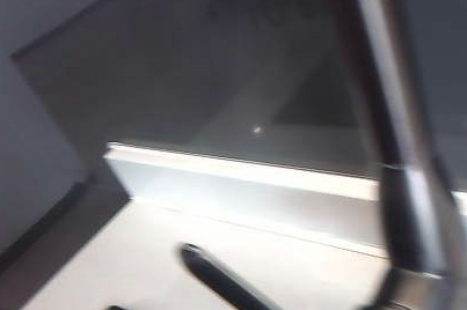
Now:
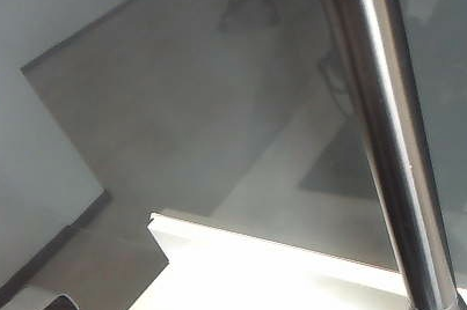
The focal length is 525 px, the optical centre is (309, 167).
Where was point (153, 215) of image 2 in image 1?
[111, 144]
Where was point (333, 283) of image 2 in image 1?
[304, 200]
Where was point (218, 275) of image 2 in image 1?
[183, 209]
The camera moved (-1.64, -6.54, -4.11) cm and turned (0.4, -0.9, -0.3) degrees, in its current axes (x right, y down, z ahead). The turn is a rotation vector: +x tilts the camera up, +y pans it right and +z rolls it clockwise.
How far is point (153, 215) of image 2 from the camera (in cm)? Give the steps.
In image 1: (111, 144)
Lens distortion: small
Corrected for the turn = (111, 144) rotated by (-0.4, 0.9, 0.3) degrees = (121, 147)
Parallax in y = 147 - 215 = -68 px
Pixels from centre = 147 - 167 = -20 px
Depth = (focal length * move down - pixels from centre * move ahead) / parallax = (525 * (-6.54) - (-20) * (-4.11)) / (-68) = (-3433.5 - 82.2) / (-68) = -3515.7 / (-68) = 51.7 cm
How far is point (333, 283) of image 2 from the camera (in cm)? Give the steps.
In image 1: (304, 200)
Lens distortion: small
Corrected for the turn = (304, 200) rotated by (-0.4, 0.9, 0.3) degrees = (312, 204)
Parallax in y = 204 - 283 = -79 px
Pixels from centre = 204 - 167 = 37 px
Depth = (focal length * move down - pixels from centre * move ahead) / parallax = (525 * (-6.54) - 37 * (-4.11)) / (-79) = (-3433.5 - (-152.07)) / (-79) = -3281.43 / (-79) = 41.5 cm
